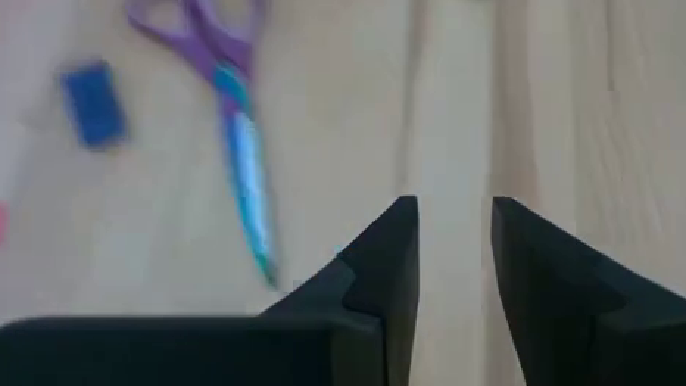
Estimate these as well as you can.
> Does a 0.4 inches opening suffice to grasp the small blue eraser across its width? Write 1 for yes and 0 for no.
0
> How far from the camera would you say the purple-blue scissors is?
9.9 inches
